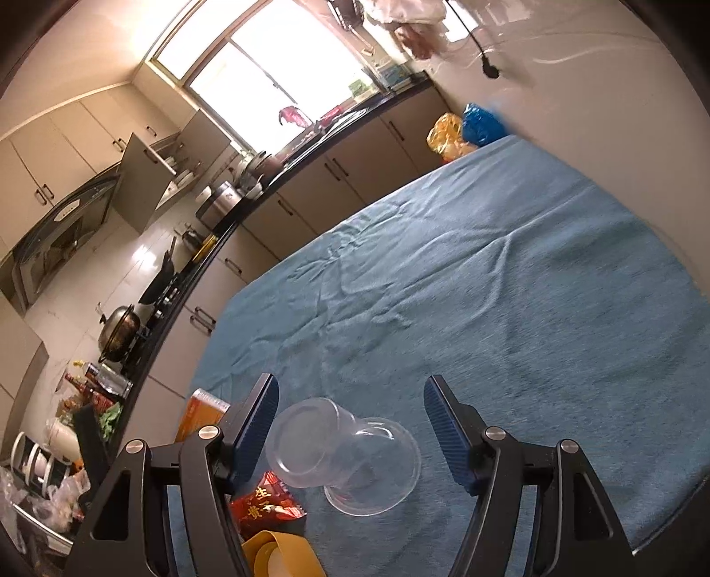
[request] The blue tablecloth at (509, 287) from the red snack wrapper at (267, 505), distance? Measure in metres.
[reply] It comes to 0.254 metres.
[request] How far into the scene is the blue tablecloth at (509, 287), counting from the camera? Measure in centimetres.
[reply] It's about 18.4 centimetres away.
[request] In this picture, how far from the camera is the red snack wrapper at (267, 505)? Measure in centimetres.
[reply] 16.3 centimetres.
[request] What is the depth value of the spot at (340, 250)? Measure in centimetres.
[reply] The camera is 40.8 centimetres from the spot at (340, 250).
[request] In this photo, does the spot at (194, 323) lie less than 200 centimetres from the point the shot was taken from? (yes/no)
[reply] yes
